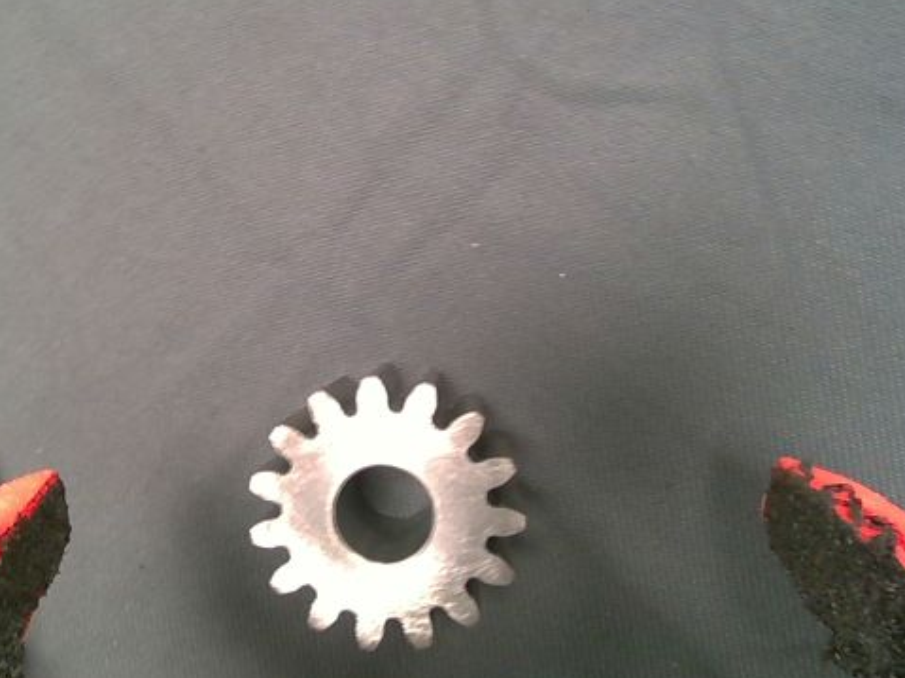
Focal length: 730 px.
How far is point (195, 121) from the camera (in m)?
0.136
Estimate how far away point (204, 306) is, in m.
0.138
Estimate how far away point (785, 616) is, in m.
0.123
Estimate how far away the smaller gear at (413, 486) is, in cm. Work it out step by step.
Physical span ≈ 3.8 cm
Edges: (310, 590), (482, 418)
Span in pixels = √((482 − 310)² + (590 − 418)²) = 243 px
Depth = focal length × physical span ÷ span in pixels = 730 × 3.8 ÷ 243 = 11.4 cm
